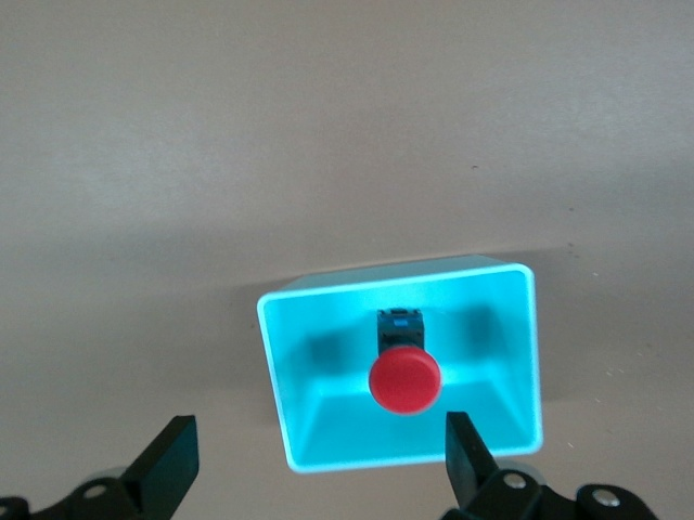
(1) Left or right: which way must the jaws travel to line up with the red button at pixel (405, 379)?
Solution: For the red button at pixel (405, 379), it's right.
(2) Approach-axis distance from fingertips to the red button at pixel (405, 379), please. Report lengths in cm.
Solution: The red button at pixel (405, 379): 5.3 centimetres.
